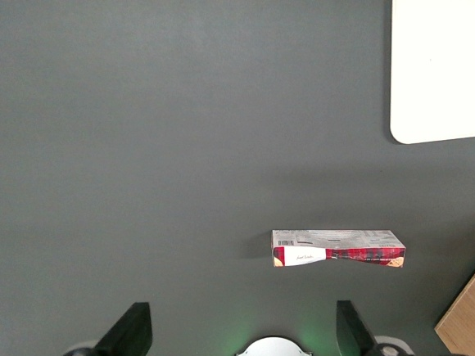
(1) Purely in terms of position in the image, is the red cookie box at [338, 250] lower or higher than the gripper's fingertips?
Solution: Higher
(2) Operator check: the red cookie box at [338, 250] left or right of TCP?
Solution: Right
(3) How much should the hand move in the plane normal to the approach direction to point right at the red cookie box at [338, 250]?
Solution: Right 147 millimetres, down 101 millimetres
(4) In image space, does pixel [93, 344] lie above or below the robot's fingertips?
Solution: Below
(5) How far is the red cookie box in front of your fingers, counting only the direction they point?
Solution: 390 millimetres
